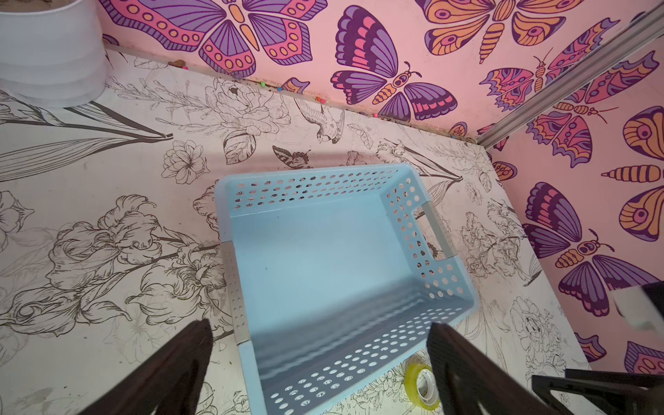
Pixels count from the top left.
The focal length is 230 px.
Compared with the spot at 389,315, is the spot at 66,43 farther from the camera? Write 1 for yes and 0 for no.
0
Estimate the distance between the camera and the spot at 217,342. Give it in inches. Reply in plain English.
The distance from the camera to the spot at 217,342 is 9.7 in.
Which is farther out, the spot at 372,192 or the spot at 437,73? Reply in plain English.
Looking at the spot at 372,192 and the spot at 437,73, the one further back is the spot at 437,73.
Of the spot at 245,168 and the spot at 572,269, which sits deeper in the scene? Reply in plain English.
Between the spot at 245,168 and the spot at 572,269, the greater distance from the camera belongs to the spot at 572,269.
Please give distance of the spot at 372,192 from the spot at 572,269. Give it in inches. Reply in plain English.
The straight-line distance between the spot at 372,192 and the spot at 572,269 is 20.5 in.
